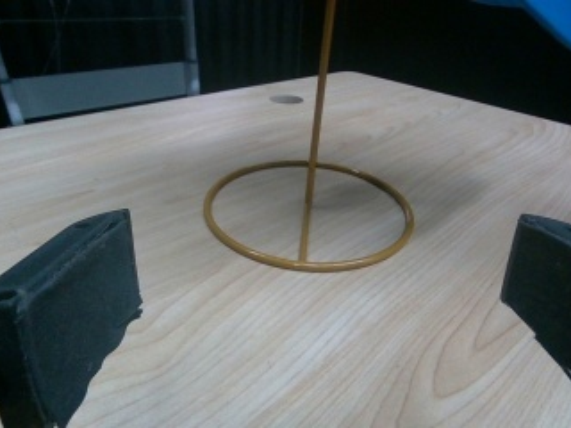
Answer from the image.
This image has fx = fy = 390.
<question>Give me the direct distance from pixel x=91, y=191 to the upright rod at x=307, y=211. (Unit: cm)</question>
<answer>17.5 centimeters</answer>
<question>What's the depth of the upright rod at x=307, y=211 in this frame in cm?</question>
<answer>29.5 centimeters</answer>
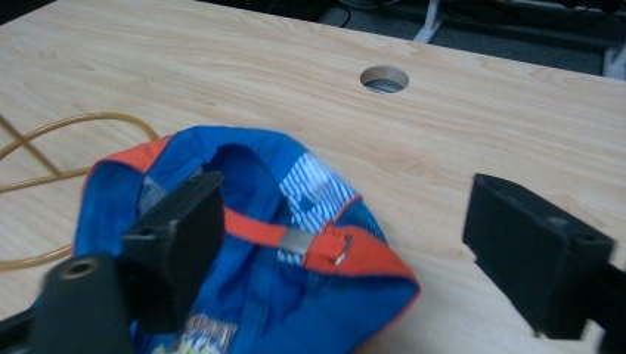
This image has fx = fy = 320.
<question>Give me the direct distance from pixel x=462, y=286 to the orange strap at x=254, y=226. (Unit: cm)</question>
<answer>13.4 centimeters</answer>
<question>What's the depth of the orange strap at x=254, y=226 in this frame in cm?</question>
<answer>20.4 centimeters</answer>
